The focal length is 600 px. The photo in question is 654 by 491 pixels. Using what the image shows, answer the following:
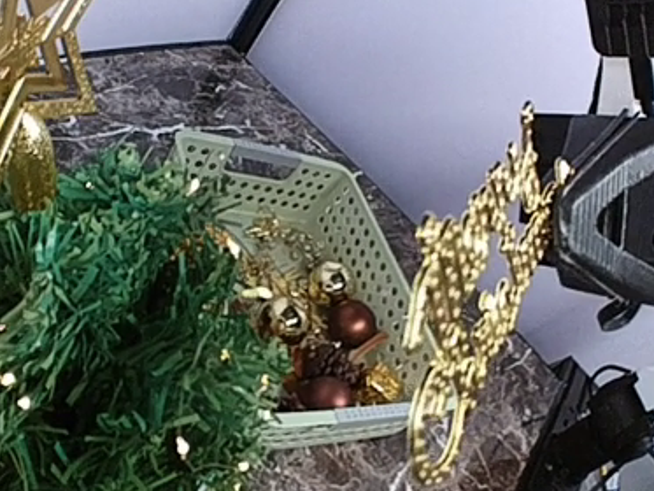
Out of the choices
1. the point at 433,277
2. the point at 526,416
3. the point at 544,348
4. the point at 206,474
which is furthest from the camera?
the point at 544,348

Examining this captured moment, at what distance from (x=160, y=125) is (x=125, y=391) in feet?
1.852

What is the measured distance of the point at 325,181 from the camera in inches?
25.49

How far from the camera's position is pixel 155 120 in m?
0.668

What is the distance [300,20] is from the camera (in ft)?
3.021

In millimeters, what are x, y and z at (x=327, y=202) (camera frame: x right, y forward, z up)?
(0, 662, 47)

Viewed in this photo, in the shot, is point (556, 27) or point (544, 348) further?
point (544, 348)

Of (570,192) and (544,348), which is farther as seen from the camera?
(544,348)

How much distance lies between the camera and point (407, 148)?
0.891 m

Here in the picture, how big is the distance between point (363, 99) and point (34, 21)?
832mm

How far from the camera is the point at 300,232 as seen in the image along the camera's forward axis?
2.198ft

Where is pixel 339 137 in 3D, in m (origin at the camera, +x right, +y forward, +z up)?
(0.020, 0.947, 0.171)

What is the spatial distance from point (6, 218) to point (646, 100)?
0.221 metres

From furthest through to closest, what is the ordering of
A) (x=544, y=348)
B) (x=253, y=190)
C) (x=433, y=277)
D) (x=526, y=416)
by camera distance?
(x=544, y=348)
(x=526, y=416)
(x=253, y=190)
(x=433, y=277)

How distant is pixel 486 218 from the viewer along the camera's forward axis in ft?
0.407

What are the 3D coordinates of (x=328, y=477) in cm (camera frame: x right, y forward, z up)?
(0.2, 47.3, -19.2)

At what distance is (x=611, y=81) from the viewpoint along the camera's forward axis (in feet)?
0.709

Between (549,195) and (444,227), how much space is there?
0.192 ft

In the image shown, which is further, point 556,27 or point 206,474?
point 556,27

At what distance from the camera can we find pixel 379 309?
58.6cm

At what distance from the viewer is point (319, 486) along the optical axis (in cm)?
46.3

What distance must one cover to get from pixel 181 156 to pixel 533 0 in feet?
1.673

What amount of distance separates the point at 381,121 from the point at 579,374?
481 millimetres
